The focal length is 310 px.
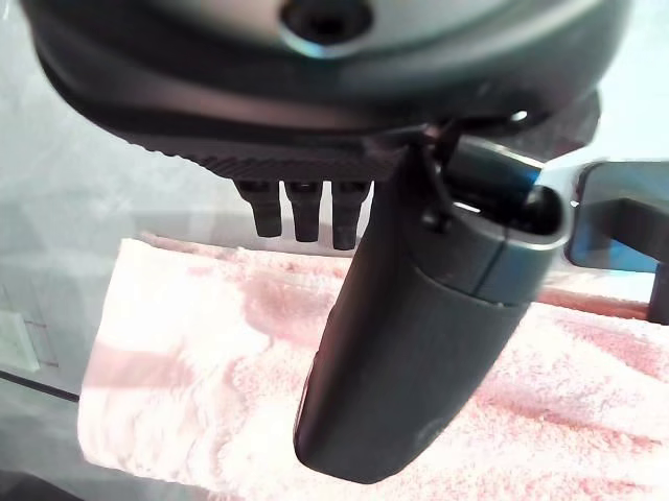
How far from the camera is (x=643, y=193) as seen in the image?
16.2cm

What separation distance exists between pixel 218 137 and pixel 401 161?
0.035 metres

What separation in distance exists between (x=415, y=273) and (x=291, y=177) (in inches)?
1.69

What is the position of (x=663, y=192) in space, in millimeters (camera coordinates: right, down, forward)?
(170, -36, 160)

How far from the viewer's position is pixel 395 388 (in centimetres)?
6.7

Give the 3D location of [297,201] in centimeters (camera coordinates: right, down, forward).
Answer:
(-1.8, -2.8, 14.7)

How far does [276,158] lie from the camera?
0.066 metres

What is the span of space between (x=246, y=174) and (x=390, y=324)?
0.051m

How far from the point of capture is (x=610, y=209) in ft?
0.549

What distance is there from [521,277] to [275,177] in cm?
6.0

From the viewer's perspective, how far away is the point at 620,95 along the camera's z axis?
0.158 m

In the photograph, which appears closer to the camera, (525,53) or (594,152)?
(525,53)

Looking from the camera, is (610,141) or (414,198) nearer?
(414,198)

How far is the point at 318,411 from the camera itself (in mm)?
80

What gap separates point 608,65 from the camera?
1.95 inches

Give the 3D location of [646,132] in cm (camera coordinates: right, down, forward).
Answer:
(16.0, -6.7, 15.9)

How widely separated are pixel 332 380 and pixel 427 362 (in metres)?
0.023

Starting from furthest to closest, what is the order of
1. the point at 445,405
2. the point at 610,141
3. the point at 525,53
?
the point at 610,141, the point at 445,405, the point at 525,53

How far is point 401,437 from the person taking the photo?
0.239 ft

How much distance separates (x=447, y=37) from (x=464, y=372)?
0.057m

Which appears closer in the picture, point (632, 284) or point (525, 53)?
point (525, 53)

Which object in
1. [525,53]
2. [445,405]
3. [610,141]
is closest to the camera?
[525,53]

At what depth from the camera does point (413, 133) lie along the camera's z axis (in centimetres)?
5.2
